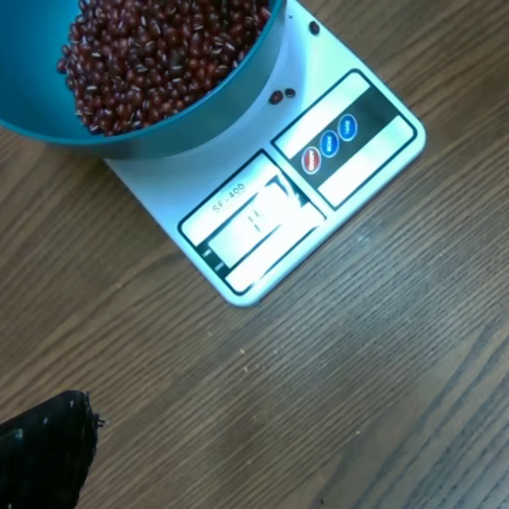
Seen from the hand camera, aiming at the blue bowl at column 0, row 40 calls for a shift up.
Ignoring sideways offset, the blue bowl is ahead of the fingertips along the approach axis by 19 cm.
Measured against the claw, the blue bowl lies left.
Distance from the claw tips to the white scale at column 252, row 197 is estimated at 19 cm.
